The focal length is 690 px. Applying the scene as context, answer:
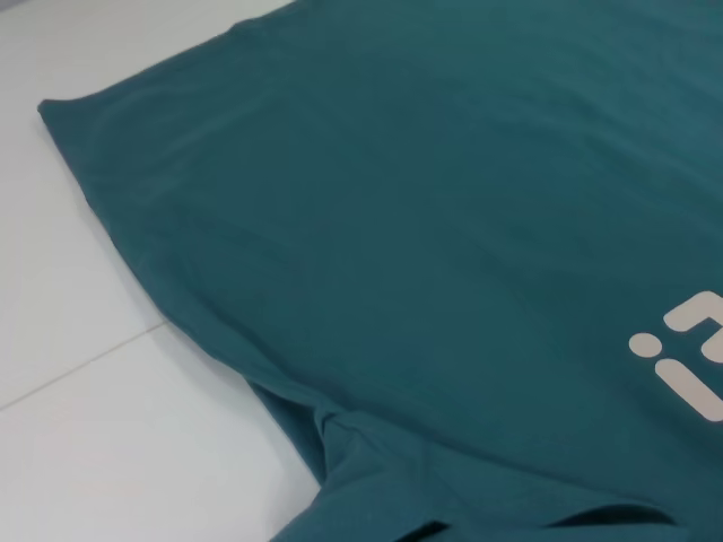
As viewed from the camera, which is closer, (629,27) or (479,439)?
(479,439)

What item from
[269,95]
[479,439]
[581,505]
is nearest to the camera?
[581,505]

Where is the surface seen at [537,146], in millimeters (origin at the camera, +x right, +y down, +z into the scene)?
(111, -79, 420)

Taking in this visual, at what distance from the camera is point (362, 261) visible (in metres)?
0.383

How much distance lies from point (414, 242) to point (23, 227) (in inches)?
10.88

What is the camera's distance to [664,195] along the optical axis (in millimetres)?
368

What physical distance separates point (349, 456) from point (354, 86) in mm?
306

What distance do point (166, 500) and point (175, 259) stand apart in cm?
15.7

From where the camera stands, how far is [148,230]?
0.442 meters

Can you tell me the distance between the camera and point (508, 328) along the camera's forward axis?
331mm

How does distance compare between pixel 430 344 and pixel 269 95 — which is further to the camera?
pixel 269 95

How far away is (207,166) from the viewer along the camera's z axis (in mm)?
477

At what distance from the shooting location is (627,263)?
0.342 metres

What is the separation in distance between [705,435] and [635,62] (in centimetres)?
27.9

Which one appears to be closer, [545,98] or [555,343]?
[555,343]

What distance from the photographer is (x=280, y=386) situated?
1.099 ft

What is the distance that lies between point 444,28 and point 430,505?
0.393m

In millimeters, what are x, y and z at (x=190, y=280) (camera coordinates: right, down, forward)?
(-95, 3, 402)

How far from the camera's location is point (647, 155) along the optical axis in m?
0.393

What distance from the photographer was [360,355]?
33.9 cm

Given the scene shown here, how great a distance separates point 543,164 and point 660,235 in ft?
0.278

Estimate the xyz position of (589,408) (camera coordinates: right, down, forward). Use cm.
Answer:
(9.9, 5.6, 29.2)

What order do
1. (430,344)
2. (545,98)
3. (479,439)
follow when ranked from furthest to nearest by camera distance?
(545,98) > (430,344) > (479,439)
